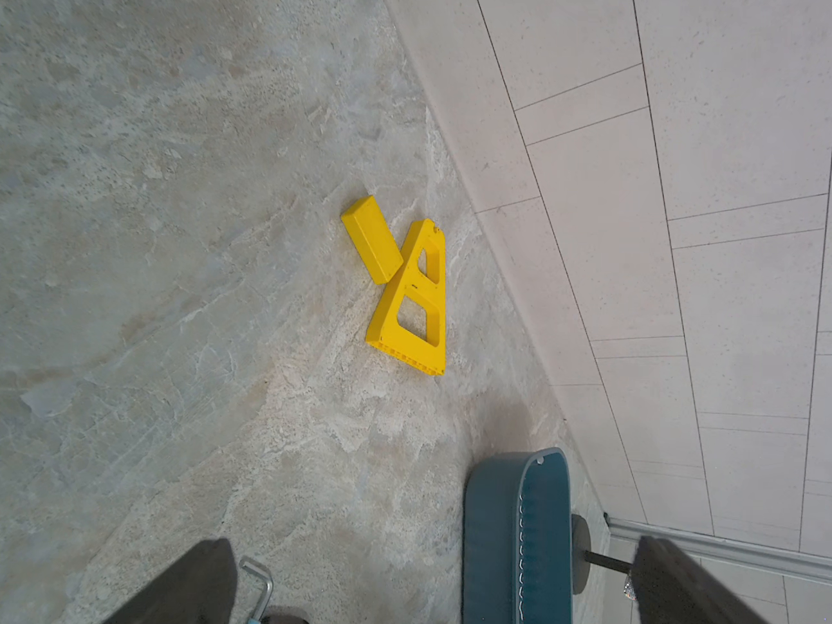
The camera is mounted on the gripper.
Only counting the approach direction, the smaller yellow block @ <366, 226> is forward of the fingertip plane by 10 in.
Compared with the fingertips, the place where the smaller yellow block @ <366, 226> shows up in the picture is higher.
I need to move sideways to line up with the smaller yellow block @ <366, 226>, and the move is 2 in left.
